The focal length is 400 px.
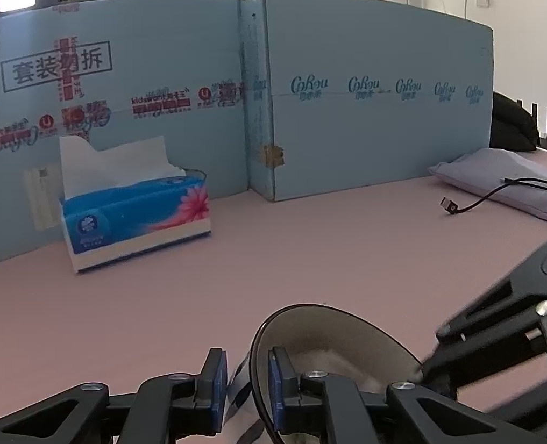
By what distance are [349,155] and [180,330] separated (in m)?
0.369

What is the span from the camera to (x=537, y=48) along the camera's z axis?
5.448 feet

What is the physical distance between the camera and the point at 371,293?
33.1 centimetres

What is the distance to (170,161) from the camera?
50.1cm

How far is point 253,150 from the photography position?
0.543 meters

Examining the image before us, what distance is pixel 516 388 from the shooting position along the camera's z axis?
21.8 cm

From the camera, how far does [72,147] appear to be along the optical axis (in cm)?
38.8

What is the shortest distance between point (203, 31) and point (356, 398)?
1.603 feet

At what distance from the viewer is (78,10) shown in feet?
1.238

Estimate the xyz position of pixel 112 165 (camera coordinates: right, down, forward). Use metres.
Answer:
(-0.182, -0.068, 0.431)

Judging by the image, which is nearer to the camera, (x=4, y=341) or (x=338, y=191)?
(x=4, y=341)

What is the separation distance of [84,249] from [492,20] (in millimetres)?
2378

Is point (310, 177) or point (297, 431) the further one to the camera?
point (310, 177)

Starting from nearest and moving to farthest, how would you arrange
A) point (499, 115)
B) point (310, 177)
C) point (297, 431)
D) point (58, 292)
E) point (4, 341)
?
1. point (297, 431)
2. point (4, 341)
3. point (58, 292)
4. point (310, 177)
5. point (499, 115)

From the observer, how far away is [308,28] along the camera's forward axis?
467 millimetres

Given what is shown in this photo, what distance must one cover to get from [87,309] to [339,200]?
0.351m

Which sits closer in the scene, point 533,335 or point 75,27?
point 533,335

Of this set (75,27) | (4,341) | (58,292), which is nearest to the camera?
(4,341)

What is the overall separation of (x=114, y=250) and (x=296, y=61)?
312mm

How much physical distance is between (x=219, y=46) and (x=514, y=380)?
48.7cm

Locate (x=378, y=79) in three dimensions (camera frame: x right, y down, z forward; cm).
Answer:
(15.2, -20.6, 54.0)

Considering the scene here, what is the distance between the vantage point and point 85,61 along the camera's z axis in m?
0.402

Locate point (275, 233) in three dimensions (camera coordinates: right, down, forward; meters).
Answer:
(0.002, 0.013, 0.447)
